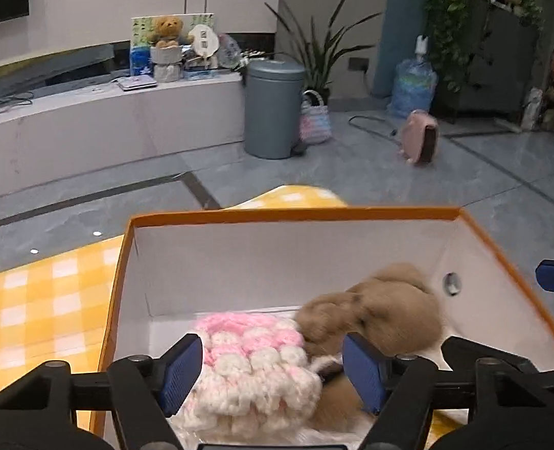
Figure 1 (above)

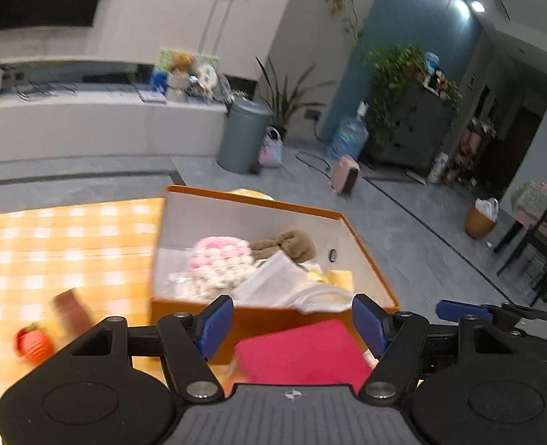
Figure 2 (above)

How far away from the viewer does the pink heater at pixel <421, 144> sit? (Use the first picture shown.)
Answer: 1.65 m.
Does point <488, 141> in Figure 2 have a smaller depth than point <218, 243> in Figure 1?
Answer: No.
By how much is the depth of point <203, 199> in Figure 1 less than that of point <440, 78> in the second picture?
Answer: 1.43 m.
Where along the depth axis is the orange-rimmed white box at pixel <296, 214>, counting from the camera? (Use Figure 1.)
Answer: 0.30 m.
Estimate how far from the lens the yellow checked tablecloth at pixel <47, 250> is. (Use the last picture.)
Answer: 0.38 m.
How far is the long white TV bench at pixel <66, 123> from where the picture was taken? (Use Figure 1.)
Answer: 1.30 m.
